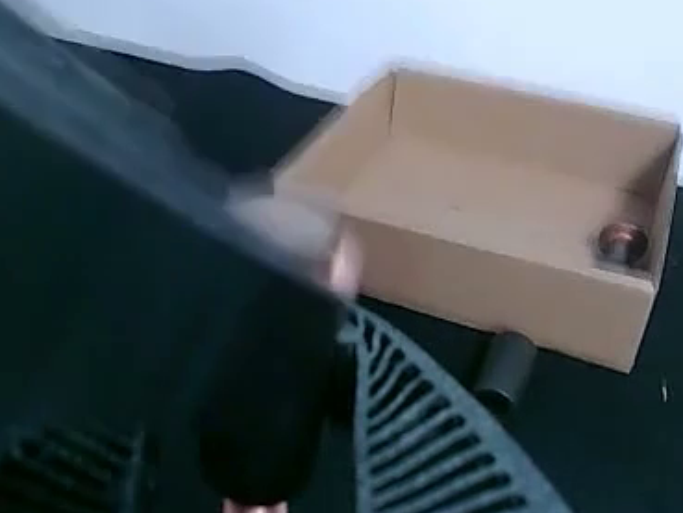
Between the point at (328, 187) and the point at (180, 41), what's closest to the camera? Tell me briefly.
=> The point at (328, 187), it seems.
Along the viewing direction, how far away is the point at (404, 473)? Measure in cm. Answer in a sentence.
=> It's 9.4 centimeters away.
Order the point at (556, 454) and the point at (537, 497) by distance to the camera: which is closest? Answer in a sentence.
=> The point at (537, 497) is the nearer one.
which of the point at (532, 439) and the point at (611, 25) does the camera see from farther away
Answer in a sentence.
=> The point at (611, 25) is the more distant one.
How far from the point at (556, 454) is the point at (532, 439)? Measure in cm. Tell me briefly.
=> About 0.7 centimeters, straight-line.
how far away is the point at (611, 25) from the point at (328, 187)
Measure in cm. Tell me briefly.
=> Estimated: 13.4 centimeters.
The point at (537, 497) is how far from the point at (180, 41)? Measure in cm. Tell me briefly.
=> Estimated: 35.9 centimeters.
